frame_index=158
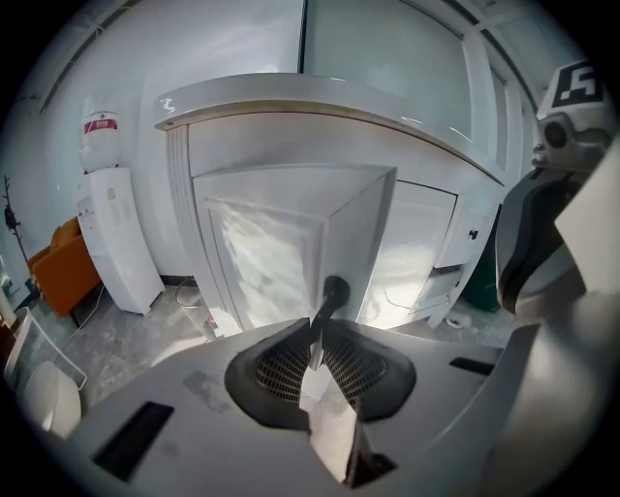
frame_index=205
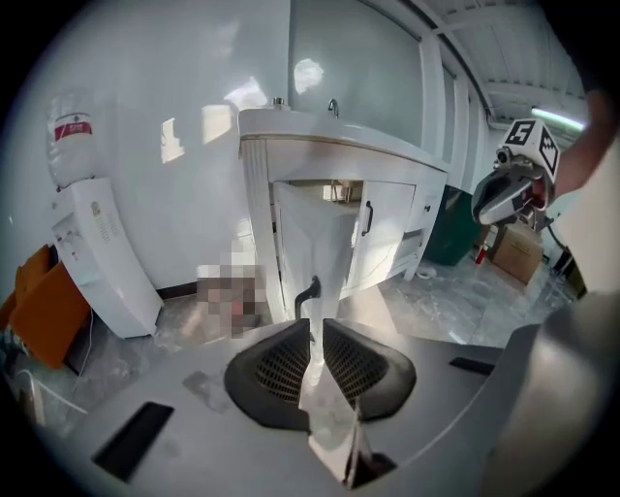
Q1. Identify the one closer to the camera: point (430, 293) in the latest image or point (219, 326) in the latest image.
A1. point (219, 326) in the latest image

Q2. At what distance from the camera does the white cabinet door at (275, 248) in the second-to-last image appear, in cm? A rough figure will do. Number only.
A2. 26

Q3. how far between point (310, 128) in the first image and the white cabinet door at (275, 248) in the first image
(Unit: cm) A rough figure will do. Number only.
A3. 21

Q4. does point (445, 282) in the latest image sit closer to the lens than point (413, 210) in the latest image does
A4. nope

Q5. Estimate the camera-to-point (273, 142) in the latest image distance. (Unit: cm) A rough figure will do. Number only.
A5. 27

